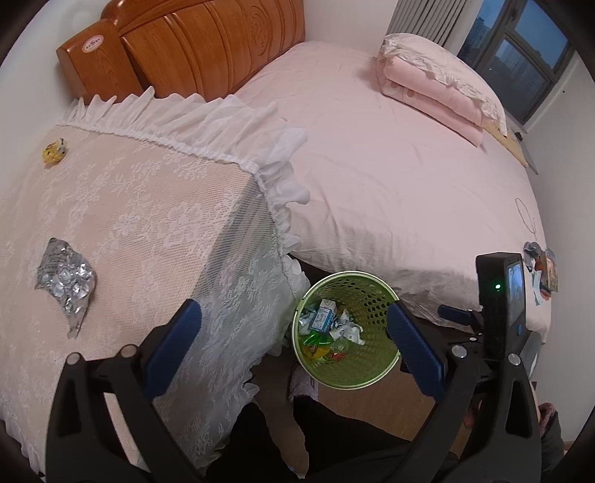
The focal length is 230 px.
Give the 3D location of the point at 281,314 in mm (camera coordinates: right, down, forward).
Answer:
(-27, 166, 513)

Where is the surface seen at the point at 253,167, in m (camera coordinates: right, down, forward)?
(-0.041, -0.077, 0.227)

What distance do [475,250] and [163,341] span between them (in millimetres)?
859

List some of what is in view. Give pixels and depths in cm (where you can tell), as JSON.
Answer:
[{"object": "small yellow scrap", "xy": [53, 150]}, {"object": "bench", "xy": [123, 230], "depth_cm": 18.7}, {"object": "bed", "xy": [391, 178], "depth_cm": 66.4}, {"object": "crumpled silver foil wrapper", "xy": [64, 282]}, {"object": "folded pink quilt", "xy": [431, 88], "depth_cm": 73.3}]

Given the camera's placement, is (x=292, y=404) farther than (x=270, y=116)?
Yes

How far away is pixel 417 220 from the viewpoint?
2.005ft

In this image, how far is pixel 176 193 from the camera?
20.8 cm

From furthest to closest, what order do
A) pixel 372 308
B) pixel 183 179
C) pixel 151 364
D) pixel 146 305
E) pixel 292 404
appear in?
pixel 292 404 → pixel 372 308 → pixel 183 179 → pixel 146 305 → pixel 151 364

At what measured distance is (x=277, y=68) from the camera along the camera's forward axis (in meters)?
0.881

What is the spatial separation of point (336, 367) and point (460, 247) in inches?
21.18

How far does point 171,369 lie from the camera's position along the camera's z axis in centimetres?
7.6

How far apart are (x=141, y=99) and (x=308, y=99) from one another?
0.699m

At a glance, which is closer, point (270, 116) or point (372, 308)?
point (270, 116)

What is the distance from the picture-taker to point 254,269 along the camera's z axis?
0.992 feet

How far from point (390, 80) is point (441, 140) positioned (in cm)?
38.1

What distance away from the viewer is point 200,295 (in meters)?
0.188

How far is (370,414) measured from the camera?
2.714 ft

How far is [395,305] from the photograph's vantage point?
0.332 feet
